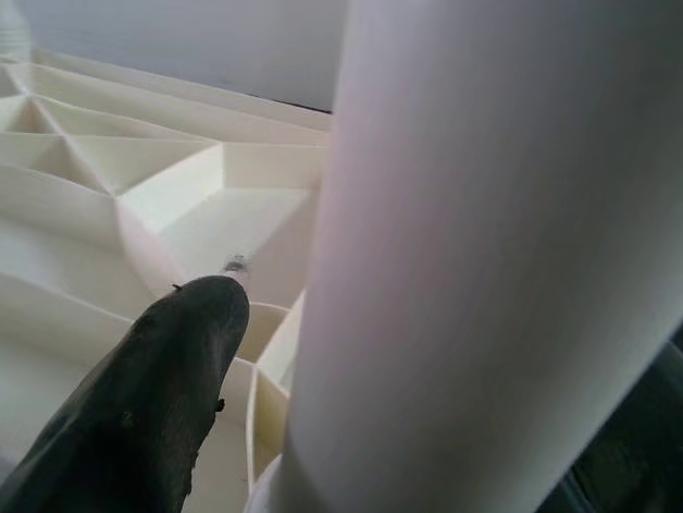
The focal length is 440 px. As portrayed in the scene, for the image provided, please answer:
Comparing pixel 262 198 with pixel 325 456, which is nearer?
pixel 325 456

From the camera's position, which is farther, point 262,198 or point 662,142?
point 262,198

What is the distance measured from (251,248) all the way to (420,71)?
22.7 centimetres

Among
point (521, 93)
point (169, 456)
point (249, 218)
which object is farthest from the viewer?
point (249, 218)

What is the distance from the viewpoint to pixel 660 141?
0.04 metres

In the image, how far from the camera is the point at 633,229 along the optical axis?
0.129 feet

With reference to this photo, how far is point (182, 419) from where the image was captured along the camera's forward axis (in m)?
0.07

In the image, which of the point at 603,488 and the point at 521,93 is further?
the point at 603,488

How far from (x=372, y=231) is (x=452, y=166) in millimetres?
13

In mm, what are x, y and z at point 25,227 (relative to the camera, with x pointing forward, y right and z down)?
(234, -170, -16)

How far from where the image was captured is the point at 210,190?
29.2 centimetres

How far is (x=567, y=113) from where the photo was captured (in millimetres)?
39

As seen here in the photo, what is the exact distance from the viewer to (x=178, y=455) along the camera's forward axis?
0.214 feet

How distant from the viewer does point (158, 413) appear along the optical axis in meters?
0.06

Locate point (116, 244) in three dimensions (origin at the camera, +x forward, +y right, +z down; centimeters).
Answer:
(22.9, -11.8, -0.6)

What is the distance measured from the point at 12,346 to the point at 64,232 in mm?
84

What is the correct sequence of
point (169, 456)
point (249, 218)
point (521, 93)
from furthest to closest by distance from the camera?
point (249, 218)
point (169, 456)
point (521, 93)

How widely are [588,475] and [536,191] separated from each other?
0.05 metres

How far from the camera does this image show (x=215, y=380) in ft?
0.25

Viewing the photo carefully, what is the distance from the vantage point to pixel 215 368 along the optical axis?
7.7 cm

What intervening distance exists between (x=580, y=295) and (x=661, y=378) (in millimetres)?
29

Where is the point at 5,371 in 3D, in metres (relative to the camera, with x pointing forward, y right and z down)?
(0.157, -0.120, 0.041)

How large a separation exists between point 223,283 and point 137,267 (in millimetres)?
150
